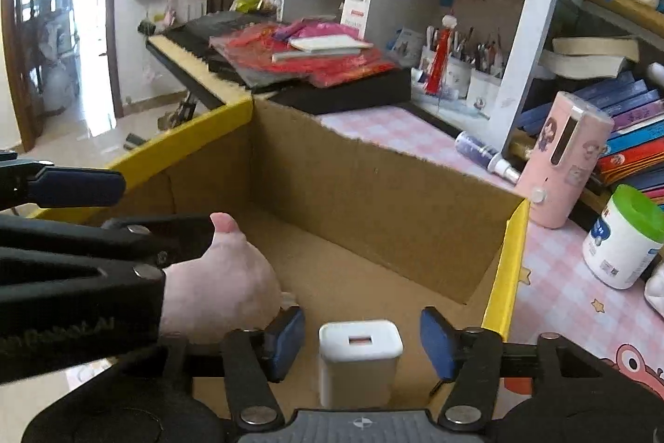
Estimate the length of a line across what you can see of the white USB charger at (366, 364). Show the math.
Physical span: about 3.1 cm
Edge pixels: (318, 364), (398, 364)
Apparent span = 398 - 318 = 80 px
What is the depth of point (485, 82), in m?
0.65
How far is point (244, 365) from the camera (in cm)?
7.4
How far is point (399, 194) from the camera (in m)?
0.26
